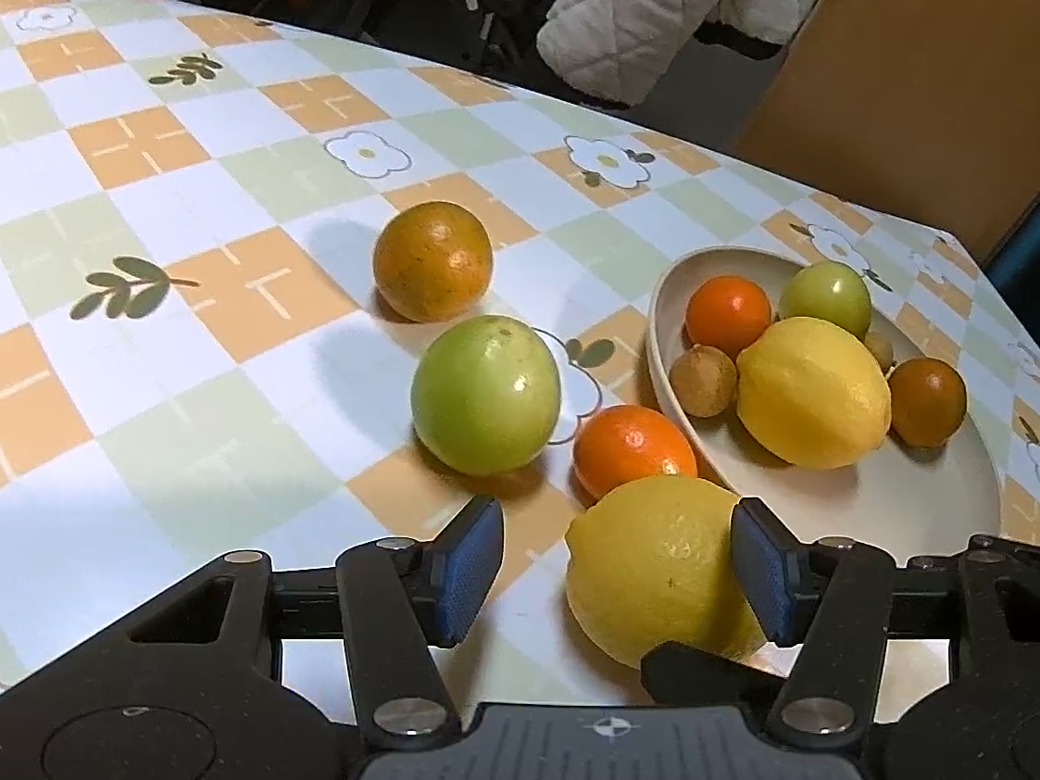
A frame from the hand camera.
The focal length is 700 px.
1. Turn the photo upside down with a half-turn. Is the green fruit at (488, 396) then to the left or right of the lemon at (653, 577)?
Right
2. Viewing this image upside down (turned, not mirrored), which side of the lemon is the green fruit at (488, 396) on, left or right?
Right
